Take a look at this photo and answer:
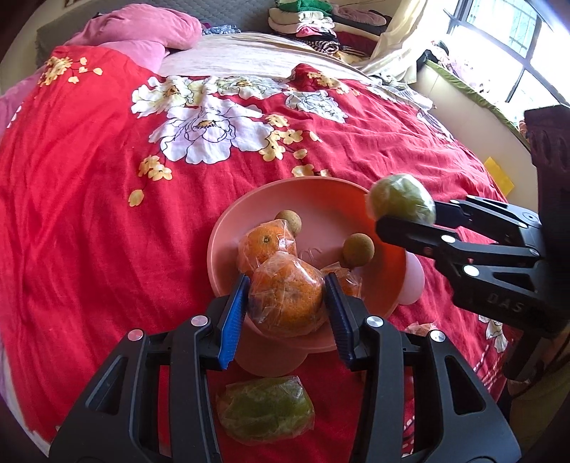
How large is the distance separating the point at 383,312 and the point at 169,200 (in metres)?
0.186

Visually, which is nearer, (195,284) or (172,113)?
(195,284)

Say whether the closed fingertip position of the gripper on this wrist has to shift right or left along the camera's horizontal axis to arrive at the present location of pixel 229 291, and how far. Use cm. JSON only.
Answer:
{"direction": "left", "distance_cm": 3.5}

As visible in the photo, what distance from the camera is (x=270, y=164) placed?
20.9 cm

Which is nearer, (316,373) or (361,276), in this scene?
(316,373)

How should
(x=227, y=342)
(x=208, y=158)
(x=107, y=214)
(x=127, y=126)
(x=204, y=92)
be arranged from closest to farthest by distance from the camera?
(x=227, y=342) < (x=107, y=214) < (x=208, y=158) < (x=127, y=126) < (x=204, y=92)

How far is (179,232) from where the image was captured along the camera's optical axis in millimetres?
149

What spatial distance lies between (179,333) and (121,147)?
0.242 meters

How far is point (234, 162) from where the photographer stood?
20.6 centimetres

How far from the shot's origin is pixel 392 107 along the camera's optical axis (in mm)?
418

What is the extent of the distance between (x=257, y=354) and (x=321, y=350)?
0.039 m

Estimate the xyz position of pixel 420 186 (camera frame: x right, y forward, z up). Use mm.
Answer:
(91, 125, 28)

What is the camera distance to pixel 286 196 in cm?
18.0

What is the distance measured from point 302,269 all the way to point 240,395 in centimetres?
7.7

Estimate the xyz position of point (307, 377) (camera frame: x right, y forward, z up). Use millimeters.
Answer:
(15, 117, -97)

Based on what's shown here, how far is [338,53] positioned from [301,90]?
50.87 inches

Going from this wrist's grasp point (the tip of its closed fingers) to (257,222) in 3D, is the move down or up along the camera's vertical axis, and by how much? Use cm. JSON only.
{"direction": "up", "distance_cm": 3.9}

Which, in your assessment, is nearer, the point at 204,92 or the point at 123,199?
the point at 123,199

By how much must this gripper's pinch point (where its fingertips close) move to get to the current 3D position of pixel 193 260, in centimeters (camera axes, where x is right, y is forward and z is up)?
(-6.3, 1.1, 1.2)

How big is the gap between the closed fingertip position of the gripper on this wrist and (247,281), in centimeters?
2.8

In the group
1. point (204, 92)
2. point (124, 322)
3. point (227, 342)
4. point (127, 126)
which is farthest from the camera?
point (204, 92)

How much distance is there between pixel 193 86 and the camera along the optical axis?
0.313 metres

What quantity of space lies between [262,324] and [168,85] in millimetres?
408

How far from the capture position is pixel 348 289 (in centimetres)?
13.3

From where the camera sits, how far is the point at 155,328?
112 mm

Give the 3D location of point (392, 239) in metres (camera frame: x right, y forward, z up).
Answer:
(0.067, 0.125, -0.007)

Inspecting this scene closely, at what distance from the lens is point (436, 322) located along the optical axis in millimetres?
148
